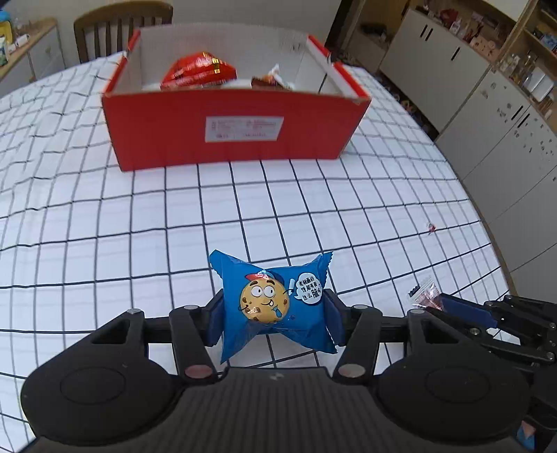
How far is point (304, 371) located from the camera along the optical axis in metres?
0.061

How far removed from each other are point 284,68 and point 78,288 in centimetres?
43.3

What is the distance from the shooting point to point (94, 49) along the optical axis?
67.9 cm

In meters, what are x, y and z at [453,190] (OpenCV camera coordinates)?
(0.318, -0.074, 0.380)

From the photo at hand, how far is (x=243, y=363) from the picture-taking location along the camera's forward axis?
19.2 cm

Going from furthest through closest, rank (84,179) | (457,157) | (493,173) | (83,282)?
(457,157)
(493,173)
(84,179)
(83,282)

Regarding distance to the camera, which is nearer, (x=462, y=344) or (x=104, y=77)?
(x=462, y=344)

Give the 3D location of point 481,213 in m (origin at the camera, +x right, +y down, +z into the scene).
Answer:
(1.506, -0.134, 1.449)

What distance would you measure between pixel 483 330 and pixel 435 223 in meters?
0.236

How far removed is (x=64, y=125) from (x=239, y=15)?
96.1 centimetres

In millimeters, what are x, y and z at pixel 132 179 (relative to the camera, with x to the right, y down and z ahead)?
(-156, -58, 251)

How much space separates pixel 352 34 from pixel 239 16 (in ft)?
7.022

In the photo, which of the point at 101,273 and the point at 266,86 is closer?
the point at 101,273

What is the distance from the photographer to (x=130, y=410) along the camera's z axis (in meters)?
0.041

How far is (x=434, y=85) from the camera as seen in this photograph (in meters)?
1.557

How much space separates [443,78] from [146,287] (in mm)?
2270

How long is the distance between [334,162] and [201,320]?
0.945 feet

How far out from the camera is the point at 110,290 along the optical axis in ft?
0.635

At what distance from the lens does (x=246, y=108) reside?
0.733 feet

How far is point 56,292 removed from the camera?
0.175 m

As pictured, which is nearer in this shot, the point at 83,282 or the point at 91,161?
the point at 83,282

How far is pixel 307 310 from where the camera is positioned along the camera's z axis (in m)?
0.124

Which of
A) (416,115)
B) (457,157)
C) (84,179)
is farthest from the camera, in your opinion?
(416,115)
